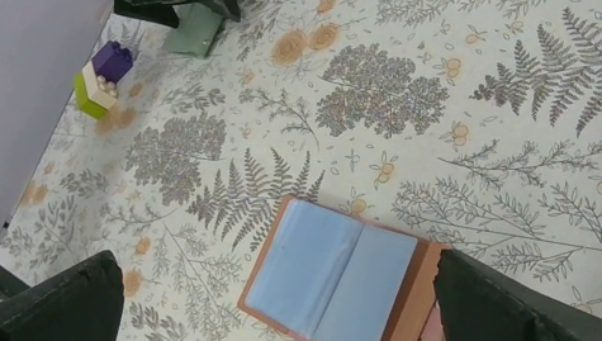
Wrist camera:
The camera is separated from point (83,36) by 86.8 centimeters.
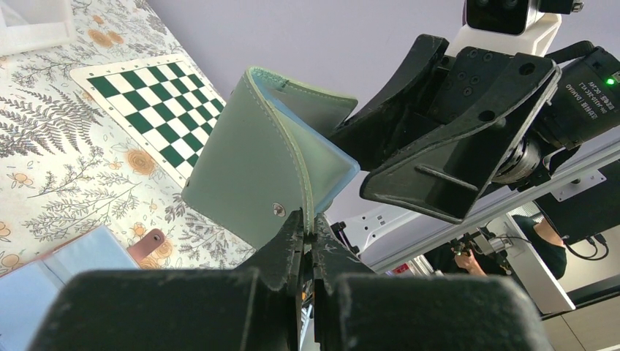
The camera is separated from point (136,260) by 38.2 centimeters.
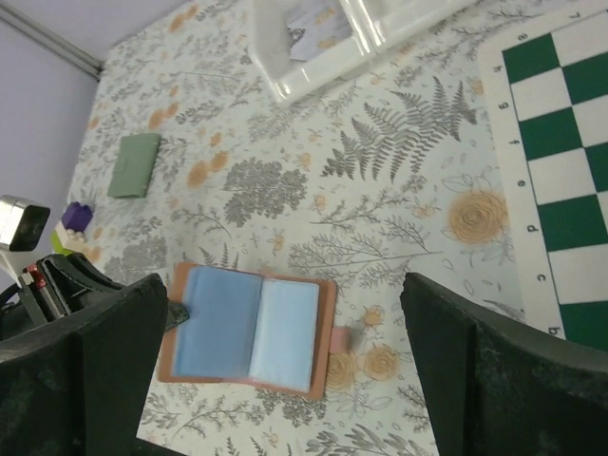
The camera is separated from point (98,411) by 9.3 centimeters.
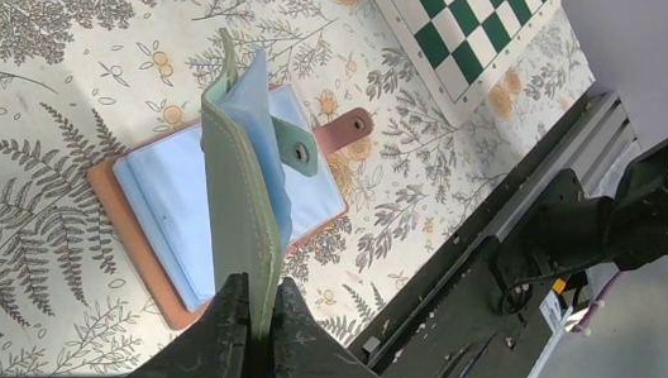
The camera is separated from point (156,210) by 29.9 centimeters.
